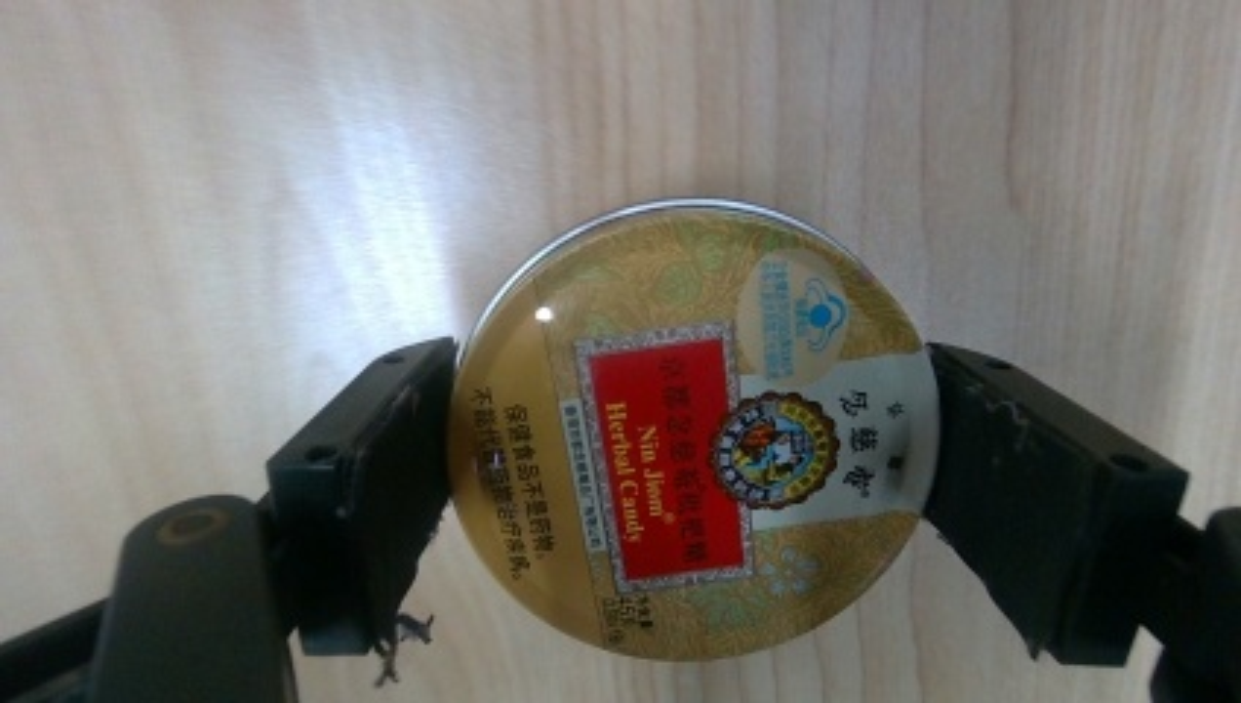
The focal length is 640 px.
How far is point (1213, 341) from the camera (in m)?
0.121
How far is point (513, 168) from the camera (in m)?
0.110
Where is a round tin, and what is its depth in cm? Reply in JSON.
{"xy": [695, 420], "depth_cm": 8.2}
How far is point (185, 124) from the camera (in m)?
0.107
